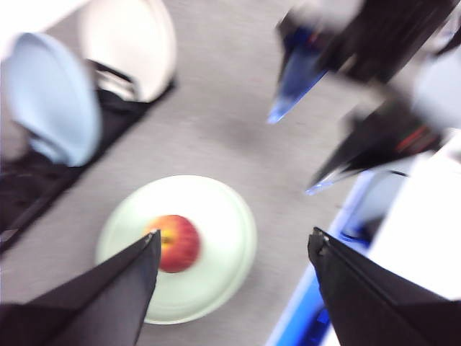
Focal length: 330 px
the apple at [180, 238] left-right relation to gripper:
left
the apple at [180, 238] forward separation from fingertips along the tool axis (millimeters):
236
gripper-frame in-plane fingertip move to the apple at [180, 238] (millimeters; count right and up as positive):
-68, -145
